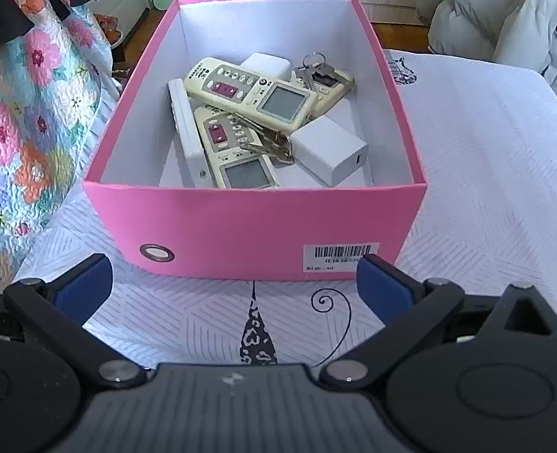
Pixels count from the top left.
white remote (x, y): column 186, row 132
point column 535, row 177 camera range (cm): 34.7
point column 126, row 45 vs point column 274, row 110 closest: point column 274, row 110
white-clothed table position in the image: column 501, row 179
